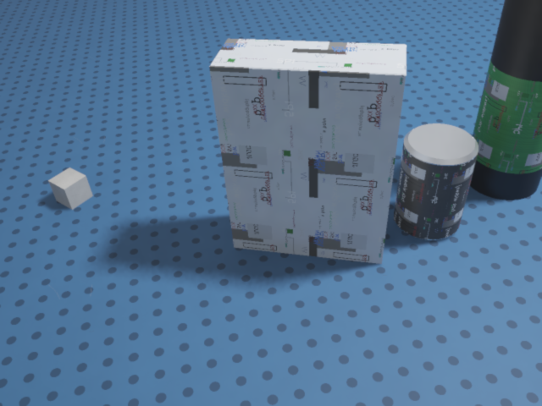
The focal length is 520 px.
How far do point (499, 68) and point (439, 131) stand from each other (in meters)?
0.091

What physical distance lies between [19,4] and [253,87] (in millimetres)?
1080

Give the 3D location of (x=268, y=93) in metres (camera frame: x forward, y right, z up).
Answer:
(0.444, -0.002, 0.094)

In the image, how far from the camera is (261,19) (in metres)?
1.101

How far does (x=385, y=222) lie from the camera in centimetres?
51.1

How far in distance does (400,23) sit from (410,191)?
62.8 centimetres

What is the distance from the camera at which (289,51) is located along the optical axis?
453 mm

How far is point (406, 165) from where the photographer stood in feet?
1.753

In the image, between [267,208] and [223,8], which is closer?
[267,208]

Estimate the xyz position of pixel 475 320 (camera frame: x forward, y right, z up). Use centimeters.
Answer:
(49.0, 19.4, -11.1)

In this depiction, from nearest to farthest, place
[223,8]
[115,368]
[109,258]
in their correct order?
[115,368] < [109,258] < [223,8]

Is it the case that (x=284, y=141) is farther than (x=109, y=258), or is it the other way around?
(x=109, y=258)

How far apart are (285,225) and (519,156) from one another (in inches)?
10.84

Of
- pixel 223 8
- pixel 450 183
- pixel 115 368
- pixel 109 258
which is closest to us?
pixel 115 368

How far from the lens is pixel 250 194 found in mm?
524

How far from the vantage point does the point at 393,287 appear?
525mm

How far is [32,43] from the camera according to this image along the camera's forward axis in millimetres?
1065

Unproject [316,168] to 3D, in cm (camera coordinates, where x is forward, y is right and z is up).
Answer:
(48.6, 4.3, 3.2)

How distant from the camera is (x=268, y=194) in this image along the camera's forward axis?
20.43 inches

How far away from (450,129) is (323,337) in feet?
0.830

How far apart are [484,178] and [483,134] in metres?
0.056

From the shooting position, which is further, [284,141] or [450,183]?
[450,183]

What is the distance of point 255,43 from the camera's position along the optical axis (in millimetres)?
470
